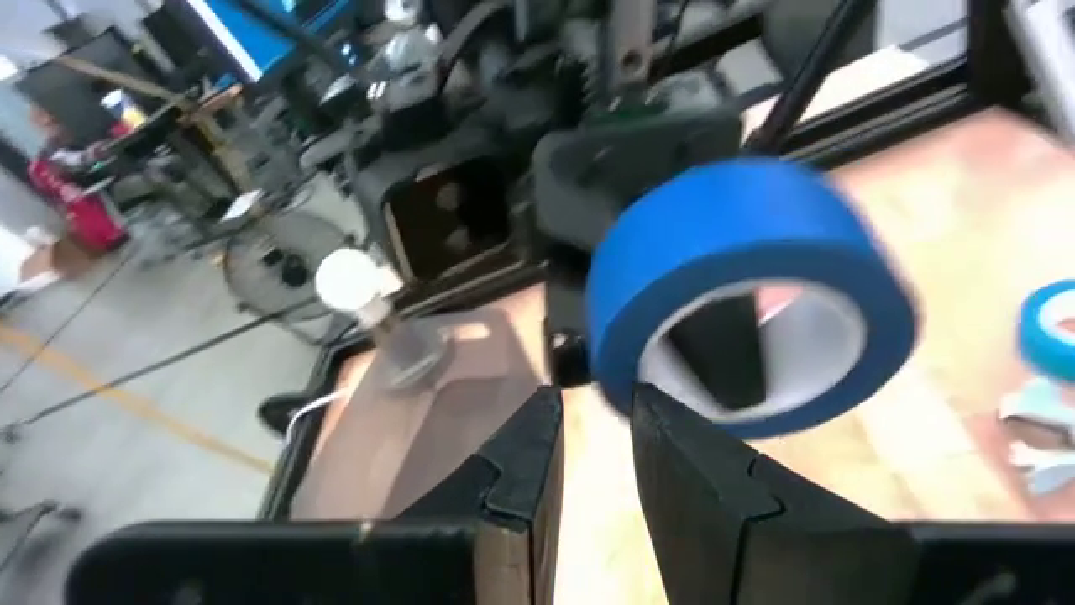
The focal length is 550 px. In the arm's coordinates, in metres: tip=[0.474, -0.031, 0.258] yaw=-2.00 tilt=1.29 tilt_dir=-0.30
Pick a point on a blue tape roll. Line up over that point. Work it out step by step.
Blue tape roll: at (744, 224)
Spot straight below the gripper: (592, 402)
Error right in the image ~ 0.037 m
Error up in the image ~ 0.003 m
Image right, in the arm's axes = (cos(yaw), sin(yaw)) = (cos(-2.00), sin(-2.00)) = (-0.416, -0.909)
Image up, in the arm's axes = (-sin(yaw), cos(yaw)) = (0.909, -0.416)
Move = error right * image right + error up * image up = 0.037 * (-0.416, -0.909) + 0.003 * (0.909, -0.416) = (-0.013, -0.035) m
Goal = tip + move = (0.474, -0.031) + (-0.013, -0.035) = (0.461, -0.066) m
Length of the move = sqrt((-0.013)**2 + (-0.035)**2) = 0.037 m
Lined up before the move (within 0.02 m)? 0.037 >= 0.02, so no
